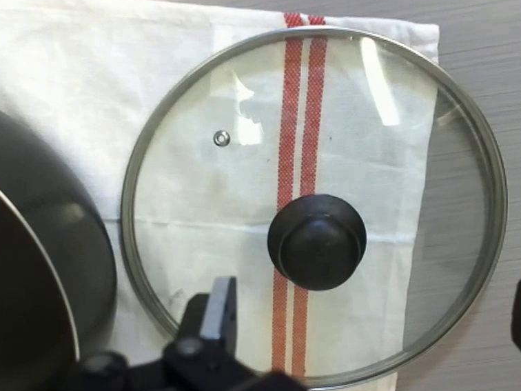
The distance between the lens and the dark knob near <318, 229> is 11 in.
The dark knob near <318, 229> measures 2 in across.
